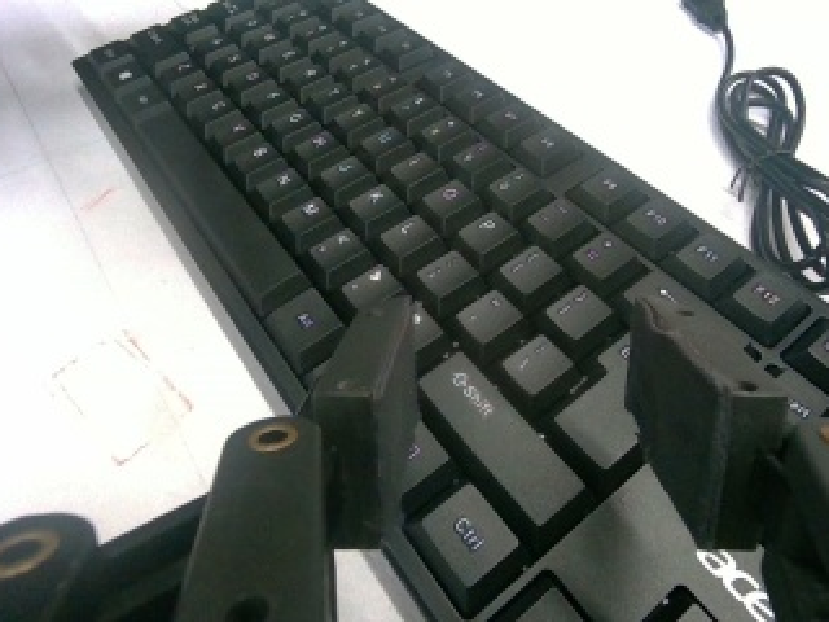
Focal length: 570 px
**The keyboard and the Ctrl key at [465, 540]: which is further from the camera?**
Looks like the keyboard.

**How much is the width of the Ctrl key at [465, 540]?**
The Ctrl key at [465, 540]: about 0.017 m.

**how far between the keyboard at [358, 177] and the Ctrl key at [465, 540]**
They're about 0.119 m apart.

